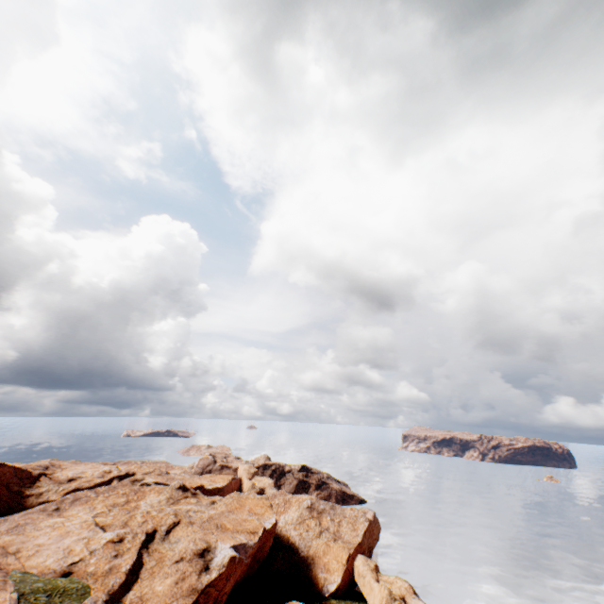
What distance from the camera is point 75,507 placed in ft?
157

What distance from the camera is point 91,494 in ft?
171

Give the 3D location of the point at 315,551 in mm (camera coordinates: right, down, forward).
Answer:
(2322, 42361, 51250)

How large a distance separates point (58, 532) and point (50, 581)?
34.4 ft

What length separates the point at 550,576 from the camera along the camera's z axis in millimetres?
56250

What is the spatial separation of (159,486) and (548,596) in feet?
233

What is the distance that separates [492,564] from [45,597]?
72891 mm

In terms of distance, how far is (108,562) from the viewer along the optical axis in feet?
106

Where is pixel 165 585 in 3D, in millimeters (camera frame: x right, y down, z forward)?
(-13709, 28509, 30359)

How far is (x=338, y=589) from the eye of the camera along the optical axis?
44625 millimetres

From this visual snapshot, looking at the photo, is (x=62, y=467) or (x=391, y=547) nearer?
(x=391, y=547)

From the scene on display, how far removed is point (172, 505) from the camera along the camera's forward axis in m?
53.8

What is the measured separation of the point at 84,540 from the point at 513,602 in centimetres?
6372

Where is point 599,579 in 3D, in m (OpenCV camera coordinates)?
(55.03, 51.36, 55.81)

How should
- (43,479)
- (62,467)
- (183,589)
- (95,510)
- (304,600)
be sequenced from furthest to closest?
(62,467) → (43,479) → (95,510) → (304,600) → (183,589)

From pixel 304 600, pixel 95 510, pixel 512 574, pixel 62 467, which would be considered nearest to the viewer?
pixel 304 600

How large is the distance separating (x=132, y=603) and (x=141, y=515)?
13606 millimetres

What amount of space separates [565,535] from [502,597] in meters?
44.8

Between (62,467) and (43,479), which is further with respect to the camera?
(62,467)

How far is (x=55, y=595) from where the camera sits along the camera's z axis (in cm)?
2680

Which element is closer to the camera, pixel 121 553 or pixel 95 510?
pixel 121 553

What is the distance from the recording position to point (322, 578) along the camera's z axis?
4659 cm

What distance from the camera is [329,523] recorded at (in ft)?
196
